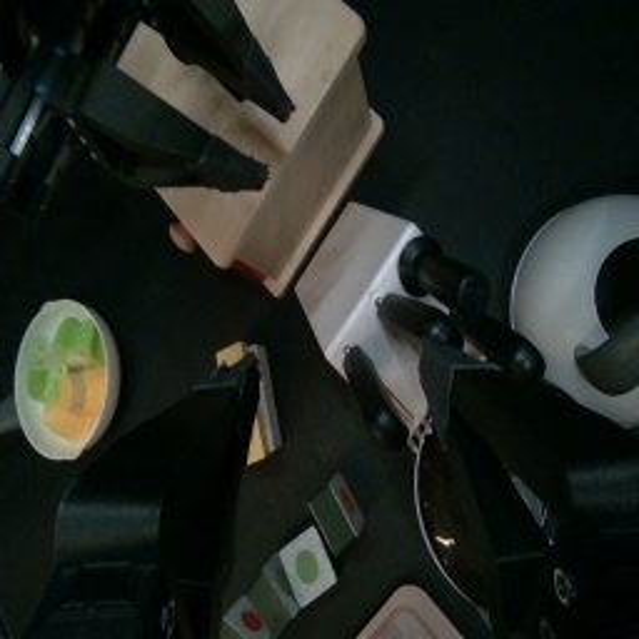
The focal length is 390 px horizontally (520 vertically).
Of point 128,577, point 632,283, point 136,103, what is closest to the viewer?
point 128,577

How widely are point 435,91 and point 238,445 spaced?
32.2 cm

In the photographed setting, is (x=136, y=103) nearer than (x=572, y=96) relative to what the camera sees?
Yes

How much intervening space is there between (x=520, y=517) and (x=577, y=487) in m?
0.040

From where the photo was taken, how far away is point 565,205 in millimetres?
307

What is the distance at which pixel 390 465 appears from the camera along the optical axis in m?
0.322

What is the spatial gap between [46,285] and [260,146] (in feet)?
1.137

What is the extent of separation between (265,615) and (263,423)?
0.367 ft

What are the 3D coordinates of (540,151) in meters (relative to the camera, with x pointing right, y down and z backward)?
(0.181, -0.104, -0.317)

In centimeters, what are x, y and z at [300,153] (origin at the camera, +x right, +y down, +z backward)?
(-1.3, -9.3, -28.9)

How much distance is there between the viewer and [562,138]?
313 millimetres

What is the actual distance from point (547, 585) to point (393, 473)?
25.0 centimetres

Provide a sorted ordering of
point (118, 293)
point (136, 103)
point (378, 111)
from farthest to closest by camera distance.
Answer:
point (118, 293) → point (378, 111) → point (136, 103)

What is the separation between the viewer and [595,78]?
1.021 ft

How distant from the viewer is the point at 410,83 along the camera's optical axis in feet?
1.178

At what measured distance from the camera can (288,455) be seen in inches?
13.71

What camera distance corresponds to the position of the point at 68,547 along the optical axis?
0.233 feet

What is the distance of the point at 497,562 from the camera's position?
100 millimetres

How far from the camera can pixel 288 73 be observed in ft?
0.915

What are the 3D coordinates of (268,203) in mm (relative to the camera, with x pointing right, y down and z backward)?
(-37, -64, -283)

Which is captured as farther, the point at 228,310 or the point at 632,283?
the point at 228,310

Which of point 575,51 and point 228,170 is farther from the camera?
point 575,51

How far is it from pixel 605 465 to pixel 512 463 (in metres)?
0.018
